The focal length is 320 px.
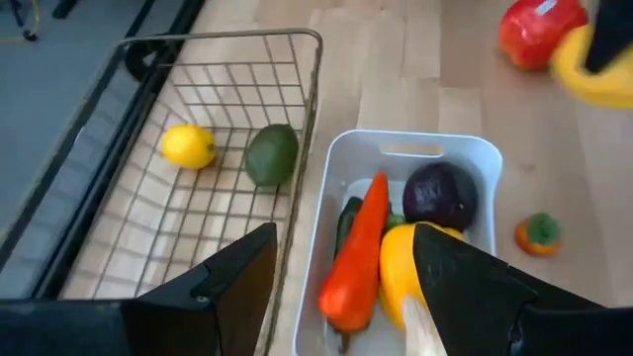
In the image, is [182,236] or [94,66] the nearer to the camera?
[182,236]

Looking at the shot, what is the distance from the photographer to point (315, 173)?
0.361 meters

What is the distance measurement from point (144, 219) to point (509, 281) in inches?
15.14

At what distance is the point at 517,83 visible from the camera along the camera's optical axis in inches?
14.65

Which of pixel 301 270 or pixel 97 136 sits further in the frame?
pixel 97 136

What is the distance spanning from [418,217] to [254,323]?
0.215 m

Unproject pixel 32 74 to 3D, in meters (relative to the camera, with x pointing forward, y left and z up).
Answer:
(2.044, 1.852, 0.687)

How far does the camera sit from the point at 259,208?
351 mm

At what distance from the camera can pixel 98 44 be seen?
2.079m

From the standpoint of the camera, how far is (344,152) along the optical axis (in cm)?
29.5

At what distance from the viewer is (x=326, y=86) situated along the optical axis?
41.6 cm

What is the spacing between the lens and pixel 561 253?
285mm

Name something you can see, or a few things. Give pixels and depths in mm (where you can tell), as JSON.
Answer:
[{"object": "purple ball", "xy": [441, 193], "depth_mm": 263}, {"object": "wire basket", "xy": [296, 89]}, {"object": "orange carrot", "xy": [361, 251], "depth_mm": 245}, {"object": "lemon", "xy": [188, 146], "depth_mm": 346}, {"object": "avocado", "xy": [271, 153], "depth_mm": 319}, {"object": "yellow fruit", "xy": [402, 272], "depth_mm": 230}]

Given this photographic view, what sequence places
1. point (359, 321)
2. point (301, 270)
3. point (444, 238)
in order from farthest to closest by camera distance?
1. point (301, 270)
2. point (359, 321)
3. point (444, 238)

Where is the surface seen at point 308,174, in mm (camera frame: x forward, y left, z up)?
(362, 13, 7)

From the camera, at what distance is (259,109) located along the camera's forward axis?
0.414 m

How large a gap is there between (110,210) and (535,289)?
0.430 m

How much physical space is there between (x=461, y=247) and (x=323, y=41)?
42.9 centimetres
